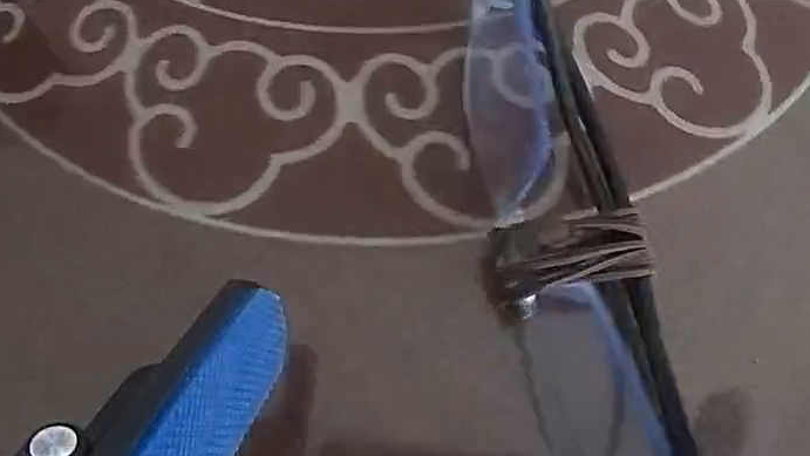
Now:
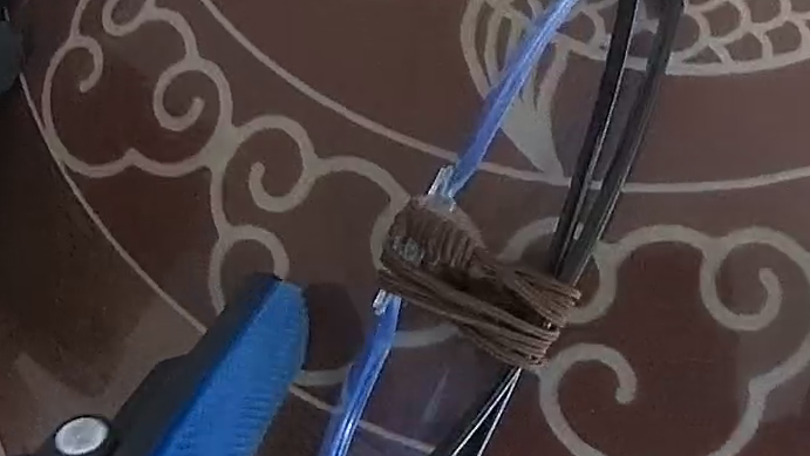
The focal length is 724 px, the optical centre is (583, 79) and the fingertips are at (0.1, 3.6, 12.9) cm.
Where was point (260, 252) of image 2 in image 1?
[9, 18]
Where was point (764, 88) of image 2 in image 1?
out of view
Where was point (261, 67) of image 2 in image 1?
out of view
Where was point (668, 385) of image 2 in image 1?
[215, 143]
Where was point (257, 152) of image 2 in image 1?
out of view
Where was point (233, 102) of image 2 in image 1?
out of view
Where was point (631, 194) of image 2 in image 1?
[238, 20]
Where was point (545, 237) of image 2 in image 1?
[174, 34]
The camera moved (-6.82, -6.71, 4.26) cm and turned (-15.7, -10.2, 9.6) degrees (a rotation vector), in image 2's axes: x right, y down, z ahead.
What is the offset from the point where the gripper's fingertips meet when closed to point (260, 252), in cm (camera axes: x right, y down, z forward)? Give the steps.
Match in image 1: (9, 18)
Lens distortion: large, but it has little effect on this depth
Corrected for the turn = (9, 18) rotated by (15.7, 10.2, -9.6) degrees = (159, -90)
Shift in y = -90 - 252 = -342 px
Pixels from centre = -90 - 79 = -169 px
Depth = (focal length * move down - pixels from centre * move ahead) / shift = (724 * (-6.71) - (-169) * 4.26) / (-342) = (-4858.04 - (-719.94)) / (-342) = -4138.1 / (-342) = 12.1 cm
Right of the camera ≈ -5.9 cm
Down from the camera ≈ 3.2 cm
Offset = (right, down, depth) - fingertips = (-5.9, 3.2, 12.1) - (0.1, 3.6, 12.9) = (-6.0, -0.4, -0.8) cm
Between the fingers? no
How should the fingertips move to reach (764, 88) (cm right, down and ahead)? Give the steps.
Match in image 1: out of view, so can't triangulate
Depth ≈ 12.8 cm
Right of the camera = (x - centre x) * depth / focal length = (764 - 583) * 12.8 / 724 = 3.2 cm
Down from the camera = (y - centre y) * depth / focal length = (88 - 79) * 12.8 / 724 = 0.2 cm
Offset = (right, down, depth) - fingertips = (3.2, 0.2, 12.8) - (0.1, 3.6, 12.9) = (3.1, -3.4, -0.1) cm
Between the fingers? no
